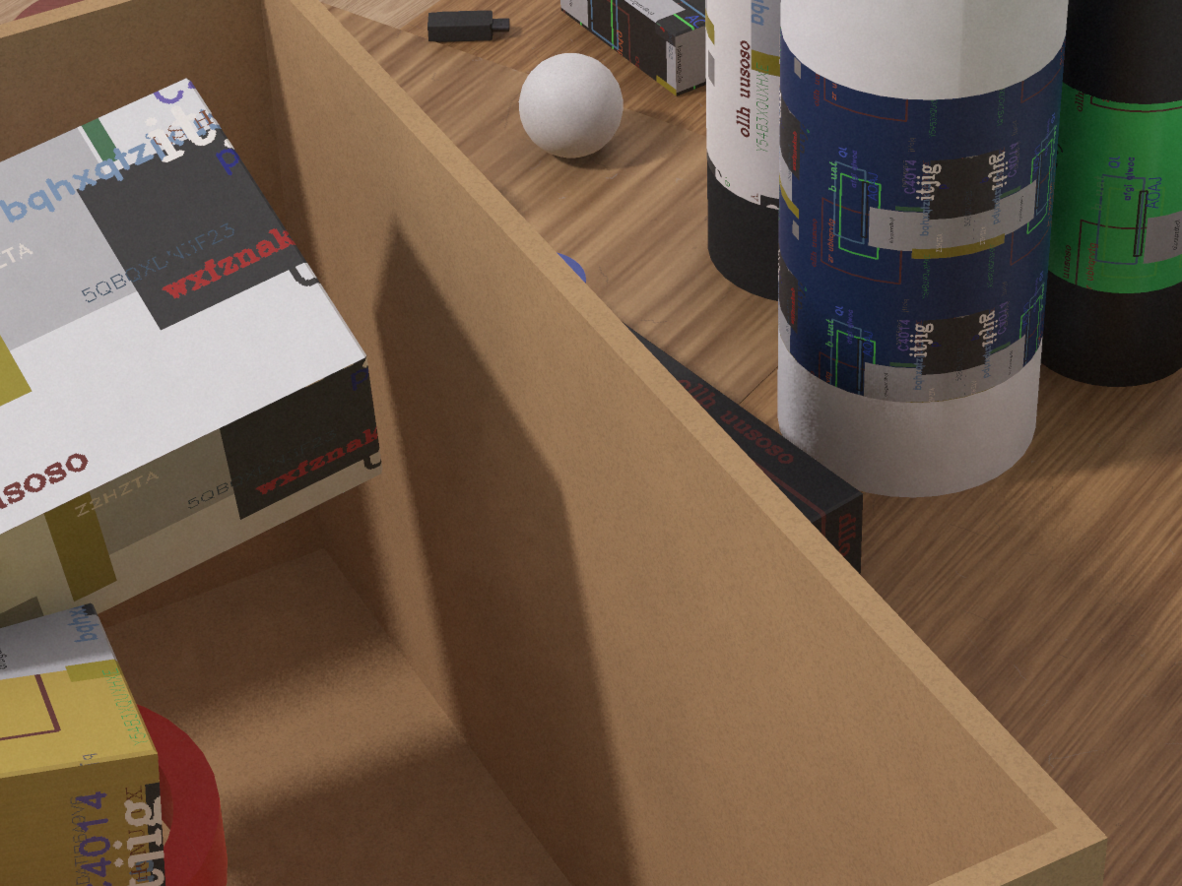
A string stretched from the ball at (570, 105) to pixel (310, 518) would measure 23.6cm.
Pixel (884, 725) lies at a distance from the plug at (464, 26) of about 64.4cm.
In this image, the depth of the plug at (464, 26) is roughly 123.1cm.
In this photo, of the ball at (570, 105) and pixel (714, 637), the one closer to the camera is pixel (714, 637).
The distance from the camera to pixel (1178, 231) is 100.9cm.
